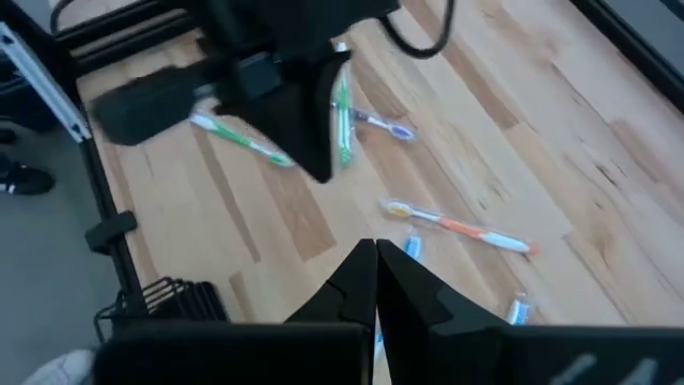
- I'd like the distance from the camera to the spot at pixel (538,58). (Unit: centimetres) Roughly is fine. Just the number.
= 50
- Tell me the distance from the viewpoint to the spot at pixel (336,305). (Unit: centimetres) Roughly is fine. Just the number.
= 6
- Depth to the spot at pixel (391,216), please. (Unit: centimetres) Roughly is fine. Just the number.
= 43
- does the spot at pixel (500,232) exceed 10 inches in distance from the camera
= yes
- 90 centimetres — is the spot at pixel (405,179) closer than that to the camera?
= yes
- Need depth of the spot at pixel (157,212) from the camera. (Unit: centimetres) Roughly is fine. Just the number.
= 44
